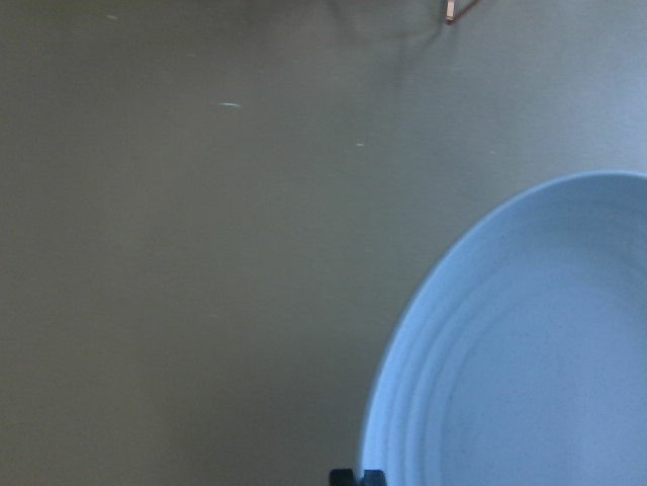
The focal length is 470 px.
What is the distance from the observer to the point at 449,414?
191 millimetres

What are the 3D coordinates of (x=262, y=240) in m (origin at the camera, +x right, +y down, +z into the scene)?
(-0.032, -0.003, 0.248)

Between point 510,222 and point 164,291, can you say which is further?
point 164,291

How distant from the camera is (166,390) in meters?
0.227

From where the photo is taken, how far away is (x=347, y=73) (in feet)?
0.885

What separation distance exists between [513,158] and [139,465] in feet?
0.908

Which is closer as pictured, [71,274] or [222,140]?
[71,274]

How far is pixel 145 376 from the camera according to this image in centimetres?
22.4

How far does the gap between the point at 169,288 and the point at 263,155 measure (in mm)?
84

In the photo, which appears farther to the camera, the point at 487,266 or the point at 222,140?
the point at 222,140

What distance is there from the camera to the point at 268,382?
0.800 feet

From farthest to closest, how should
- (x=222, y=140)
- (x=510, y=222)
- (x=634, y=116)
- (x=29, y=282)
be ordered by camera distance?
(x=634, y=116) > (x=222, y=140) > (x=29, y=282) > (x=510, y=222)

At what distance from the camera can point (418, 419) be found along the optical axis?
0.185 m

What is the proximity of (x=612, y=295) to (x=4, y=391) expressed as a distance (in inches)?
10.73

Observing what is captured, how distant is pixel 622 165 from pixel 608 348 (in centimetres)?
18.4

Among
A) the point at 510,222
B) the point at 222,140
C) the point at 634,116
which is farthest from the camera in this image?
the point at 634,116

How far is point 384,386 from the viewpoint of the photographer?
0.176 metres

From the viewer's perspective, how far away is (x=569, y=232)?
20.1 centimetres

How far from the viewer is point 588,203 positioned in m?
0.197

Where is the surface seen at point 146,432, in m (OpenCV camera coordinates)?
(-0.084, 0.089, 0.223)

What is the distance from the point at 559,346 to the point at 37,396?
0.232 m

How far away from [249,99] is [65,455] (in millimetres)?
192

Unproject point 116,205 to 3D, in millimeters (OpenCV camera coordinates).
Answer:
(-99, -20, 226)
